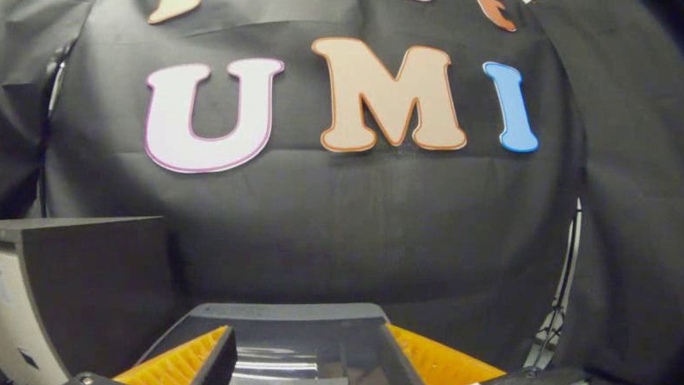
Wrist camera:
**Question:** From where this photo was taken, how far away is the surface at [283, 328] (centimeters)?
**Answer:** 40.7

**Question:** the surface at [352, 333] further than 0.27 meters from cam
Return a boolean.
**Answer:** true

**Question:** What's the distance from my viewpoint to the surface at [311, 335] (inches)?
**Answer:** 15.3

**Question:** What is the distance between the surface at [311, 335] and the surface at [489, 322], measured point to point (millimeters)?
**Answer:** 496

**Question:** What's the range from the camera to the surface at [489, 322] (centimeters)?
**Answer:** 59.9

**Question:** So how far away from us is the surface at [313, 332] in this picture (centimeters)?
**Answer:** 39.7

